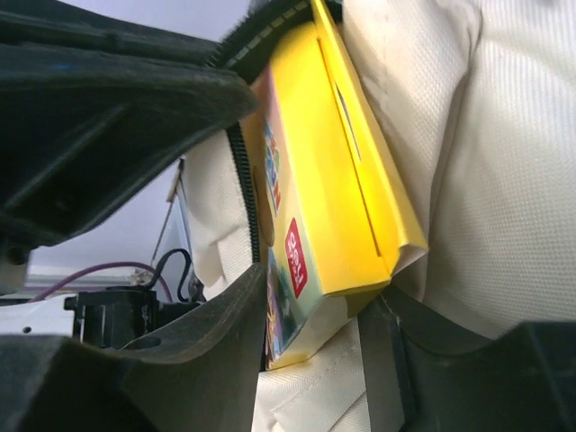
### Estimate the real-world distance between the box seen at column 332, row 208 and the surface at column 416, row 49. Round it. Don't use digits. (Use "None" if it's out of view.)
Six centimetres

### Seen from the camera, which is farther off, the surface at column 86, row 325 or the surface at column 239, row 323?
The surface at column 86, row 325

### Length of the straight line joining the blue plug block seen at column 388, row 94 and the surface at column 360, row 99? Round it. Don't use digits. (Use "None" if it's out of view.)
None

